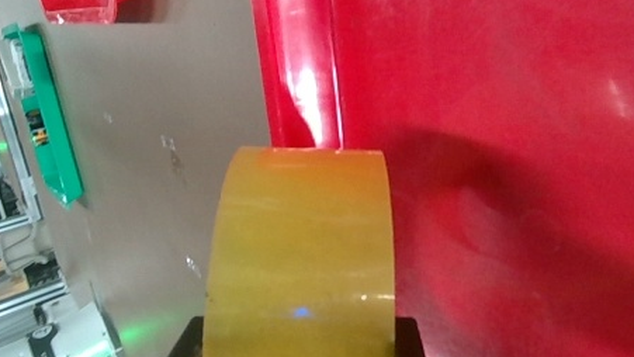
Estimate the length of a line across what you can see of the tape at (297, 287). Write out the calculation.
True size ~ 4.8 cm
Opposite edges: (205, 316), (394, 316)
Size in pixels = 394 - 205 = 189 px
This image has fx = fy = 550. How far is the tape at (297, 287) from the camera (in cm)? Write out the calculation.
Depth = focal length * true size / size in pixels = 550 * 4.8 / 189 = 14.0 cm
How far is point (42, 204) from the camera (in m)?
1.606
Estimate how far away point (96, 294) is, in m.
1.188
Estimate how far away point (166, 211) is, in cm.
56.9
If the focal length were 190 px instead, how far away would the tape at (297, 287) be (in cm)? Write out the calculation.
Depth = focal length * true size / size in pixels = 190 * 4.8 / 189 = 4.8 cm
